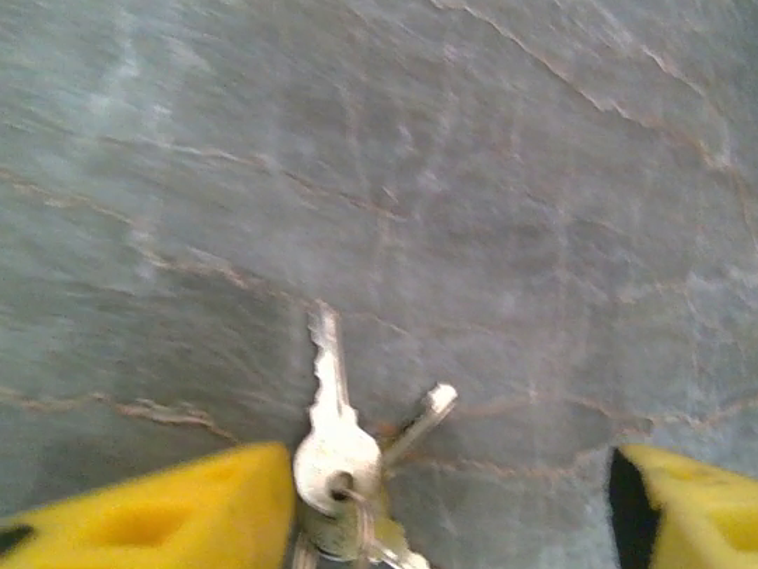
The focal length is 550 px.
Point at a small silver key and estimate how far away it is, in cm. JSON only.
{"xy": [437, 402], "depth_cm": 11.8}
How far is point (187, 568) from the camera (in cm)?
6.2
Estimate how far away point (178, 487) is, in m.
0.076
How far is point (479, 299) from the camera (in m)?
0.125
